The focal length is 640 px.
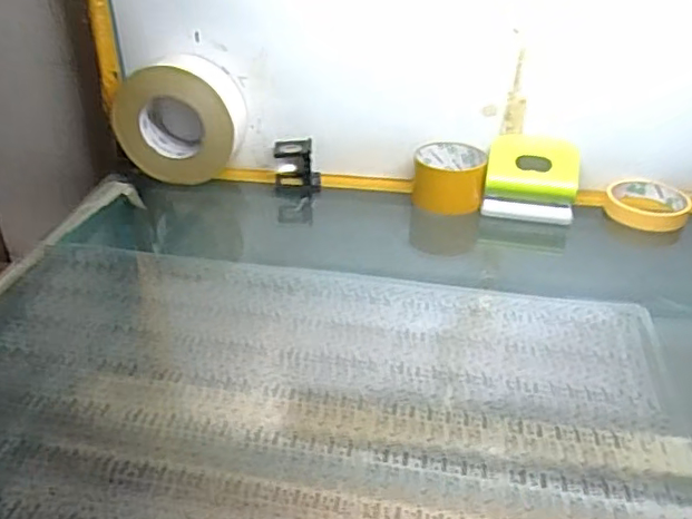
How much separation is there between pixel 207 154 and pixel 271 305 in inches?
10.57

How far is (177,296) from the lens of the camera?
0.582 m

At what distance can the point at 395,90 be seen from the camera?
2.534ft

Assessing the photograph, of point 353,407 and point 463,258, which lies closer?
point 353,407

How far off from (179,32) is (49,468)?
518 mm

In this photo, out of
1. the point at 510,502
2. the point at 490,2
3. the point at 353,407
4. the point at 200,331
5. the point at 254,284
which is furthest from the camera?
the point at 490,2

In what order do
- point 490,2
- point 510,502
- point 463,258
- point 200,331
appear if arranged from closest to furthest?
point 510,502
point 200,331
point 490,2
point 463,258

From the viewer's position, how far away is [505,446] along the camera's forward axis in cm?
43.7

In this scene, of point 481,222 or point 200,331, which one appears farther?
point 481,222

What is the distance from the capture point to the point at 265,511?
0.389 meters

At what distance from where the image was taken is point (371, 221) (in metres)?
0.832

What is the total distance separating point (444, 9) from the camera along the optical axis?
2.388 ft

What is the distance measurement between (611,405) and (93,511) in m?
0.361

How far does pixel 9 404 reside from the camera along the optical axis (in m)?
0.467

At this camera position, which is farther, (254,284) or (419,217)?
(419,217)

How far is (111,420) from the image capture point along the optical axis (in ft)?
1.481

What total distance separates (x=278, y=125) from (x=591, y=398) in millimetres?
491

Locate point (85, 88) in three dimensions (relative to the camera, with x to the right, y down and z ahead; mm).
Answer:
(-357, -234, 877)

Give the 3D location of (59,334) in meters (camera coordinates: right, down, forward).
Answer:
(-0.238, 0.063, 0.534)

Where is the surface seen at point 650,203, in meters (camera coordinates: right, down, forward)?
(0.358, -0.066, 0.753)

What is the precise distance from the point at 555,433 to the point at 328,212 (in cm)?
45.2

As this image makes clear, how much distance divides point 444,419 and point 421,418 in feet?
0.052

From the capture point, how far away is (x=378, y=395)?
0.476 metres
